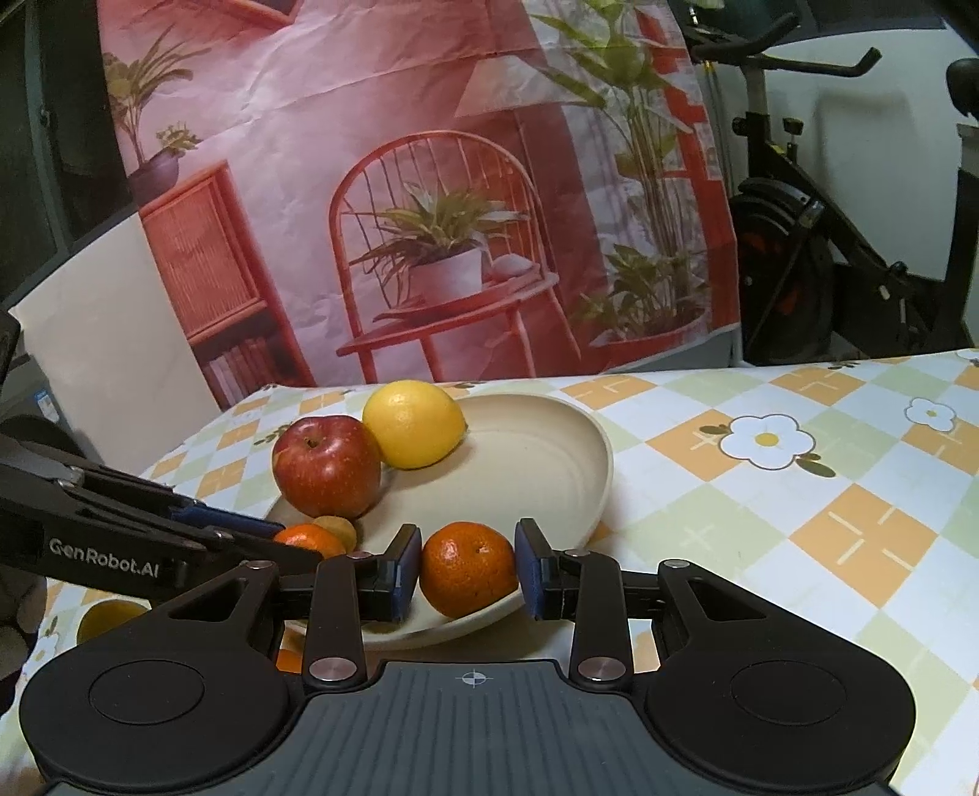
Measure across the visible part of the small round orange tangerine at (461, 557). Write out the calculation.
True size ≈ 2.9 cm
Edges: (446, 525), (485, 607)
Size in pixels = √((485 − 446)² + (607 − 525)²) = 91 px
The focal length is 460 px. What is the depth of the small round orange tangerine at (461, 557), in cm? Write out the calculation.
Depth = focal length × true size / size in pixels = 460 × 2.9 / 91 = 14.7 cm
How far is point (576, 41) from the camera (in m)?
0.689
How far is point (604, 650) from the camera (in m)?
0.063
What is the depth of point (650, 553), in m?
0.181
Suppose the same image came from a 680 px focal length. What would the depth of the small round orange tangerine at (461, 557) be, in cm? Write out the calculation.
Depth = focal length × true size / size in pixels = 680 × 2.9 / 91 = 21.7 cm
